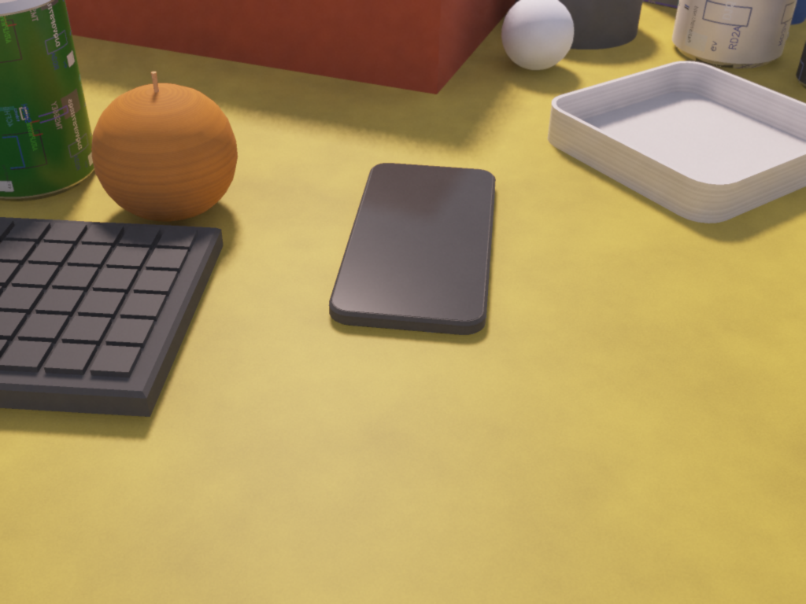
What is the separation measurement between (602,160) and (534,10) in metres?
0.162

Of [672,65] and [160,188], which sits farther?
[672,65]

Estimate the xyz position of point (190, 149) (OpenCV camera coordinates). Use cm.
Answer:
(-10.7, -7.7, 44.9)

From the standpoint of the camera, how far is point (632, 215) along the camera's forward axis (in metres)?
0.504

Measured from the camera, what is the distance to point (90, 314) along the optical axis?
395mm

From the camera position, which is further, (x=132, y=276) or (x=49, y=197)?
(x=49, y=197)

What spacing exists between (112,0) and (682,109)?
1.426 ft

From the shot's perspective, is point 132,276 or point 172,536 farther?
point 132,276

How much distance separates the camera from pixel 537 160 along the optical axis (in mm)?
558

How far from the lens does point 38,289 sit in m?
0.408

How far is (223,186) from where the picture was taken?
475 millimetres

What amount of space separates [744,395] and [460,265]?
146 mm

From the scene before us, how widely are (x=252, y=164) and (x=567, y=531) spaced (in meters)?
0.318

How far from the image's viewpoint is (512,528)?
0.323 metres

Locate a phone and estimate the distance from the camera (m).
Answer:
(418, 251), 0.455 m

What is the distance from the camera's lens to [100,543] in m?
0.314

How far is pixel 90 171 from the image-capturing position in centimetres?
52.3

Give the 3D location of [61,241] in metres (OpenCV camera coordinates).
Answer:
(-0.169, -0.030, 0.442)
